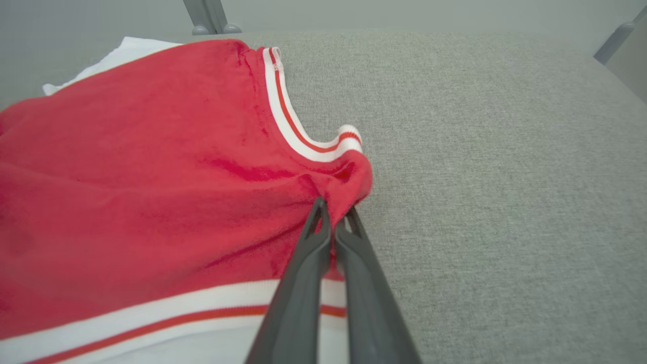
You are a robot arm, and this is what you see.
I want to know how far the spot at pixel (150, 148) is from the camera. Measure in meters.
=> 0.149 m
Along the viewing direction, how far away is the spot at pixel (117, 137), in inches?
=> 6.0 in
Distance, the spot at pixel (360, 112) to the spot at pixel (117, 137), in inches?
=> 6.3 in
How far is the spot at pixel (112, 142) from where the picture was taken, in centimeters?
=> 14.9 cm
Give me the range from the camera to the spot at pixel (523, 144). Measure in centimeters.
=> 17.1 cm
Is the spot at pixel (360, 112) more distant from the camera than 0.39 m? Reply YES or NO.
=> NO
